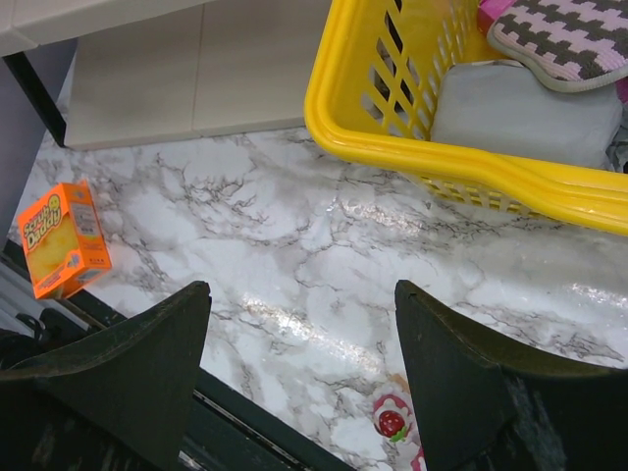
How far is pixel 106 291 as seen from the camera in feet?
1.757

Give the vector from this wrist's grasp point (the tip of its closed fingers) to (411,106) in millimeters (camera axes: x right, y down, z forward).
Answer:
(74, -114, 126)

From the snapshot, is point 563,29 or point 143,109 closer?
point 563,29

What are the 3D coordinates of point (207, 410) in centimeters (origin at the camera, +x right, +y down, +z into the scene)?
(-13.0, 20.6, 45.7)

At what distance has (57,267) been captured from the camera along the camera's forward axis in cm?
51.6

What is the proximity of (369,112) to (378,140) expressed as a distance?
6.8 centimetres

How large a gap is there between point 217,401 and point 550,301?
0.372m

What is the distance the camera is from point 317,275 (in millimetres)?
424

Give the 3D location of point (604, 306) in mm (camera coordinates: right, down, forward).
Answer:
(247, 59, 326)

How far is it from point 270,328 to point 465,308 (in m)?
0.210

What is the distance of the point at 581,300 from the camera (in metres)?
0.333

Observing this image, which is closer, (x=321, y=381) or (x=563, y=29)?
(x=563, y=29)

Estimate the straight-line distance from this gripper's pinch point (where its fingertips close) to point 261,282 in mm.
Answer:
307

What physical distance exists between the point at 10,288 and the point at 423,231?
647 mm

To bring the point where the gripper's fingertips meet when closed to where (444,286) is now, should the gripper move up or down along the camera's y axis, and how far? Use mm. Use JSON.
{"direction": "down", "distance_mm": 28}

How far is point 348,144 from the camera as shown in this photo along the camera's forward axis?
168mm

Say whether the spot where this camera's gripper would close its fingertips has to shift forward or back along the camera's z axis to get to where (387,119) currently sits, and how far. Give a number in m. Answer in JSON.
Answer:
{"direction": "forward", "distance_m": 0.079}

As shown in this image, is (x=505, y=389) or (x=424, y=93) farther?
(x=424, y=93)

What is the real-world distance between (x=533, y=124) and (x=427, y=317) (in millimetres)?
220

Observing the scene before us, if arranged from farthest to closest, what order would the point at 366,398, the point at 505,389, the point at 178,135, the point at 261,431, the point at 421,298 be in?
the point at 178,135 → the point at 261,431 → the point at 366,398 → the point at 421,298 → the point at 505,389

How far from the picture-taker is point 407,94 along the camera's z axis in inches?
10.78

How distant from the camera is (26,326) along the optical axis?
0.586 m

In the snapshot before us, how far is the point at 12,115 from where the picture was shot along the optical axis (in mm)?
594

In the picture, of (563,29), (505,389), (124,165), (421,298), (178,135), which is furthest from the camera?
(124,165)

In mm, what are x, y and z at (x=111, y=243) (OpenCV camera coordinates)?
(-290, 9, 541)

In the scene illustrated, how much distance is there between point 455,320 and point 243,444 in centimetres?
41.7

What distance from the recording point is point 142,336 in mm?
91
